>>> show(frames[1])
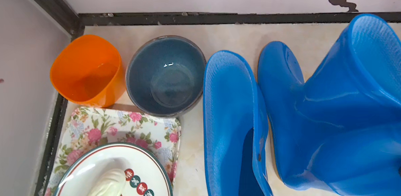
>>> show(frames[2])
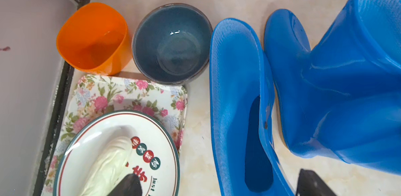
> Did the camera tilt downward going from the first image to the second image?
yes
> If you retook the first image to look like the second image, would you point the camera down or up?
down
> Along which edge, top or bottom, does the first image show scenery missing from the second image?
top
